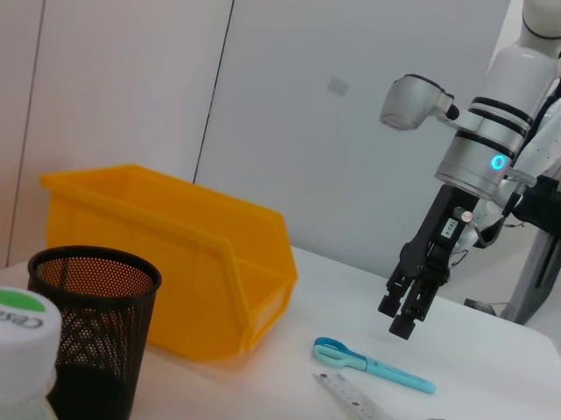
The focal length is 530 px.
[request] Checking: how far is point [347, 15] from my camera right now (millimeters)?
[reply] About 802 millimeters
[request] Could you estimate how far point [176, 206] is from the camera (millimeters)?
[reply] About 575 millimeters
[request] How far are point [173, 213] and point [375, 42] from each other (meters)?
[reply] About 0.426 meters
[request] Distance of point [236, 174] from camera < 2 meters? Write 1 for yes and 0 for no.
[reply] 1
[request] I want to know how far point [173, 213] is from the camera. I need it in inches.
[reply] About 22.7 inches
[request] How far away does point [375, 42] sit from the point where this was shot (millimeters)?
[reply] About 800 millimeters
